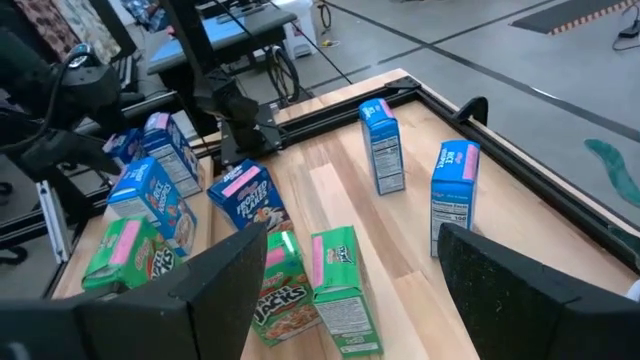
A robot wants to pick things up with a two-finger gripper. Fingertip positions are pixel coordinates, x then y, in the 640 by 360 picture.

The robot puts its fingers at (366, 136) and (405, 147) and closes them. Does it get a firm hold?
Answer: No

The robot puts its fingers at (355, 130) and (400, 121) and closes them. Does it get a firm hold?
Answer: Yes

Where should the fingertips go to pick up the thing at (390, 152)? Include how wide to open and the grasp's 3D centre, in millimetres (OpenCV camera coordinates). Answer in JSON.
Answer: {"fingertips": [[358, 134], [400, 124]], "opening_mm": 61, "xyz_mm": [80, -75, 463]}

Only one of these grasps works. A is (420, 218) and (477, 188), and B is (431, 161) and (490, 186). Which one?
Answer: B

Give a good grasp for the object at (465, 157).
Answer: [[427, 179], [486, 186]]

